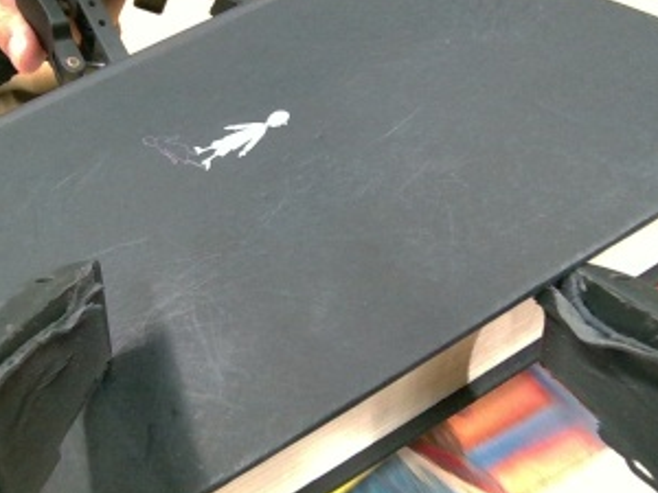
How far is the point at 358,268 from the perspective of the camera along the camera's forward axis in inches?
3.90

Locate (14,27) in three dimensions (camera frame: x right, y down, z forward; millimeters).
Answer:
(-147, -103, 208)

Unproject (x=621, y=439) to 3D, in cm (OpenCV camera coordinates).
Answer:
(4.3, 2.9, 7.5)

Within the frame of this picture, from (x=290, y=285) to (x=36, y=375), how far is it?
0.050 meters

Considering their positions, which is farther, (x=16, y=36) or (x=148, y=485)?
(x=16, y=36)

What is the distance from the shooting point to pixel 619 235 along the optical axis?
97 mm

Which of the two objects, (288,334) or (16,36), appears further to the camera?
(16,36)

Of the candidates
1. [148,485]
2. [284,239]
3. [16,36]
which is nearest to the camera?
[148,485]

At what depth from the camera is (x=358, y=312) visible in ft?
0.306

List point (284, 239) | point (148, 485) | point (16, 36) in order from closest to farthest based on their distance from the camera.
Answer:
point (148, 485) < point (284, 239) < point (16, 36)

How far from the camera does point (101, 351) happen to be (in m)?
0.080

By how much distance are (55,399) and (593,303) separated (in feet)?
0.279

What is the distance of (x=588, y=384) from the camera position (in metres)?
0.080

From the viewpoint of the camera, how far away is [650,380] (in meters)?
0.069

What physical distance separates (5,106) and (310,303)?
33.9 centimetres

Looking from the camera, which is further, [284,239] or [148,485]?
[284,239]

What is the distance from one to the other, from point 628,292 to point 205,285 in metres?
0.076

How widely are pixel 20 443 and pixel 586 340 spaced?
0.082 metres

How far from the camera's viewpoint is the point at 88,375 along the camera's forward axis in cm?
7.5

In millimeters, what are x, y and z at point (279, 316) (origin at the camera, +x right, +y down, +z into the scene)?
(-10, 14, 94)

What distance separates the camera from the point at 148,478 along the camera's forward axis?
0.256 ft

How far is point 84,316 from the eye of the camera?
74 millimetres
